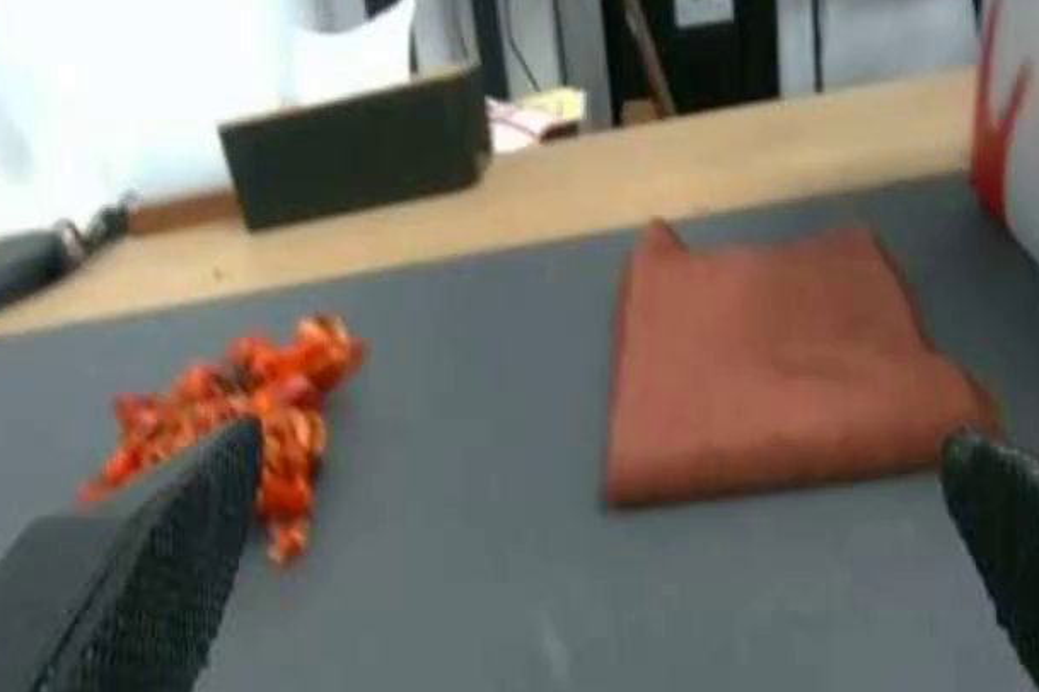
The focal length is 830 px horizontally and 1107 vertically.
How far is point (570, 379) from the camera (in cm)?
43.3
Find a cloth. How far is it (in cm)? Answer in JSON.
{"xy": [778, 365], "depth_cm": 36.4}
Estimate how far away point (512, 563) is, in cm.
32.7
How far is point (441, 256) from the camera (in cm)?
62.9
